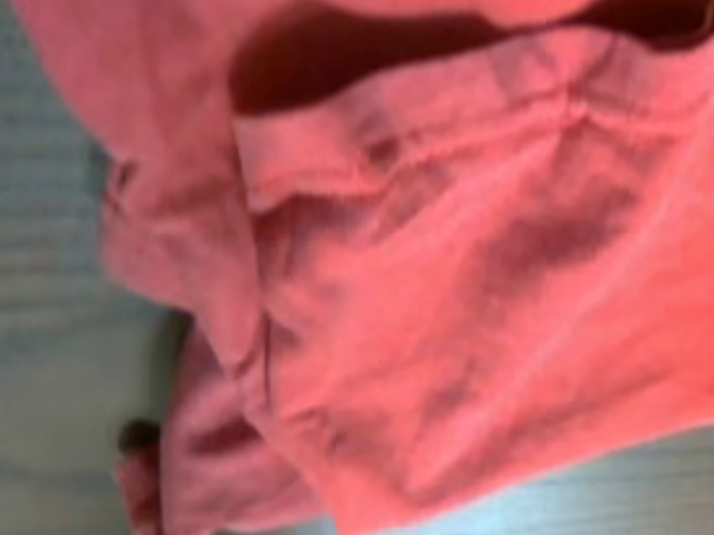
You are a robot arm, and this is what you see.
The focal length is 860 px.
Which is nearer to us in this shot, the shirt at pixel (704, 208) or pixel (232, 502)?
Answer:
I'd say the shirt at pixel (704, 208).
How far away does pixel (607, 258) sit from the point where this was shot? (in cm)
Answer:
Maybe 18.8 cm.
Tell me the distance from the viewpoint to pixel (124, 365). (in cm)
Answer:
It's about 22.8 cm away.
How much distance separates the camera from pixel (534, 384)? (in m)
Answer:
Roughly 0.215 m from the viewpoint.
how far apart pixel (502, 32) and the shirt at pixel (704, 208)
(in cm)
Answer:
That's roughly 6.6 cm.
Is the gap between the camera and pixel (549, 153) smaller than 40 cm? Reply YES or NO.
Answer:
YES
